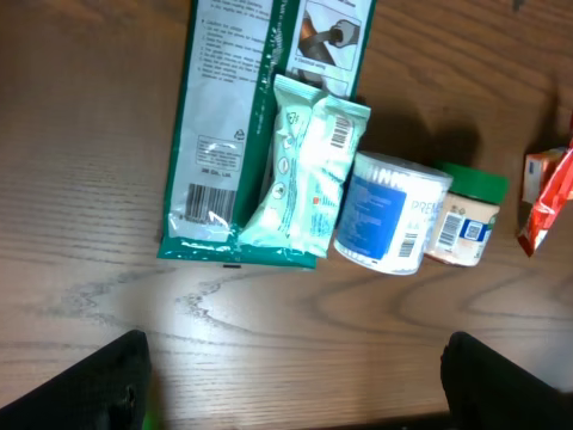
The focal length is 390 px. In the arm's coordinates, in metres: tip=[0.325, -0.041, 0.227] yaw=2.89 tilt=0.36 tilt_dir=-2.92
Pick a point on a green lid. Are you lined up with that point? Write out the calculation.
Green lid: at (482, 185)
Where the gripper would land: (200, 179)
Error right in the image ≈ 0.221 m
Error up in the image ≈ -0.007 m
Image right, in the arm's axes = (cos(yaw), sin(yaw)) = (cos(2.89), sin(2.89)) = (-0.969, 0.249)
Image up, in the arm's axes = (-sin(yaw), cos(yaw)) = (-0.249, -0.969)
Move = error right × image right + error up × image up = 0.221 × (-0.969, 0.249) + (-0.007) × (-0.249, -0.969) = (-0.212, 0.062) m
New position = tip + move = (0.325, -0.041) + (-0.212, 0.062) = (0.113, 0.021) m
Distance to move = √((-0.212)² + 0.062²) = 0.221 m
Lined up (within 0.02 m)? 0.221 ≥ 0.02, so no
